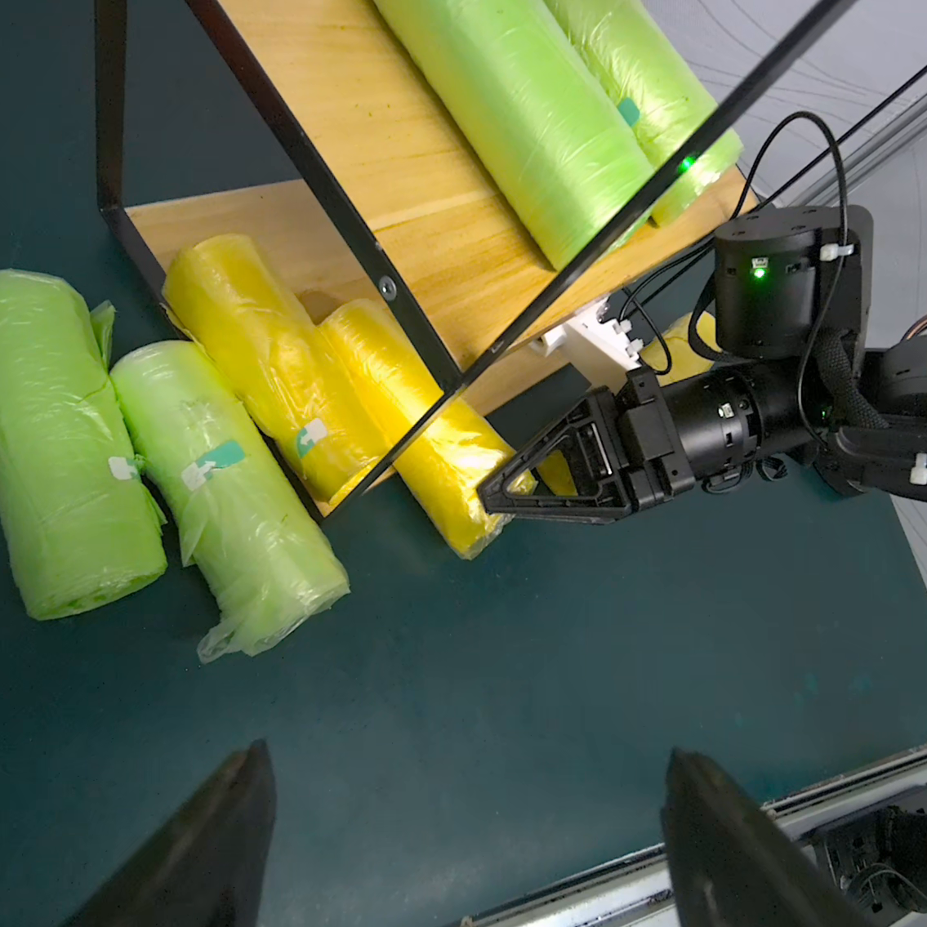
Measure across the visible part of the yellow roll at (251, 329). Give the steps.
Real span ≈ 13.1 cm
Opposite edges: (187, 248), (364, 473)
Apparent span = √((364 - 187)² + (473 - 248)²) = 286 px
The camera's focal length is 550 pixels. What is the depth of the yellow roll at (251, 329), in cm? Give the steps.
Distance = focal length · real span / apparent span = 550 · 13.1 / 286 = 25.2 cm
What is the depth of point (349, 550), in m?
0.315
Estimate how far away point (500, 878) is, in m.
0.296
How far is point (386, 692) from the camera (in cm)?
29.9
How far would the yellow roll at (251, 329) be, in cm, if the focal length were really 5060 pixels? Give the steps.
Distance = focal length · real span / apparent span = 5060 · 13.1 / 286 = 231.8 cm
